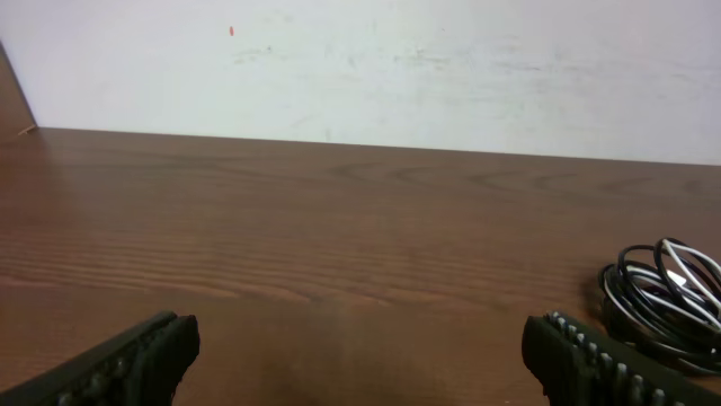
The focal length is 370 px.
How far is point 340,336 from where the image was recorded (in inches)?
11.31

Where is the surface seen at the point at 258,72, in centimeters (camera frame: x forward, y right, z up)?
(56.3, -16.2, 20.2)

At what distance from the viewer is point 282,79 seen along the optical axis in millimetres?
568

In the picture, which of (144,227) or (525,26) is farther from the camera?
(525,26)

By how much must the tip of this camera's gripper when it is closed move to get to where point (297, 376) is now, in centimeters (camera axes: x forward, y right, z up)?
(16.1, -4.5, -8.8)

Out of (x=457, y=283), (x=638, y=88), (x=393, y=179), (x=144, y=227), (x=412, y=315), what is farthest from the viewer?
(x=638, y=88)

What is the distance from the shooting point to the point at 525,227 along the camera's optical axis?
0.432 metres

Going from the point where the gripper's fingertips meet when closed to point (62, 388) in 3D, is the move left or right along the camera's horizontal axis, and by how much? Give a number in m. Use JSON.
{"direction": "left", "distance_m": 0.047}

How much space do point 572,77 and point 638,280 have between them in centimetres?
36.6

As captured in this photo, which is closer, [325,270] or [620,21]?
[325,270]

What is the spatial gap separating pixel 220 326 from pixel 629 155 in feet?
2.228

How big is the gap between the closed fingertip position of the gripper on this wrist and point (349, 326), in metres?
0.211

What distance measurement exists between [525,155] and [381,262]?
387mm

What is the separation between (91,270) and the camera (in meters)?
0.330

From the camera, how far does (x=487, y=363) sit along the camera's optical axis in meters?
0.274

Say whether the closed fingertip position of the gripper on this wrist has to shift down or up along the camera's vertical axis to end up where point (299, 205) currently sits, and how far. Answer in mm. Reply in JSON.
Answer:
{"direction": "up", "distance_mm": 31}

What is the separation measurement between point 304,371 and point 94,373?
0.217 metres

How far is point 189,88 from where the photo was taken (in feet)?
1.894

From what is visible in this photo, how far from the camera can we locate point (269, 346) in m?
0.275

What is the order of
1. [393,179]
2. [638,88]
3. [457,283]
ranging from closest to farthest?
1. [457,283]
2. [393,179]
3. [638,88]

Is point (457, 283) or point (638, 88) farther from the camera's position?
point (638, 88)

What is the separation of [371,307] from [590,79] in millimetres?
504

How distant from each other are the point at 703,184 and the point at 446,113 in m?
0.408

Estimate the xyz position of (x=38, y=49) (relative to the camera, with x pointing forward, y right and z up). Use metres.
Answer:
(0.550, -0.493, 0.234)

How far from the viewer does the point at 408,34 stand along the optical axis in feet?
1.742

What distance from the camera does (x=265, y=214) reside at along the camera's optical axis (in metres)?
0.423

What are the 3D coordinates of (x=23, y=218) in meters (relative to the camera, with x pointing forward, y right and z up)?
(0.389, -0.365, -0.016)
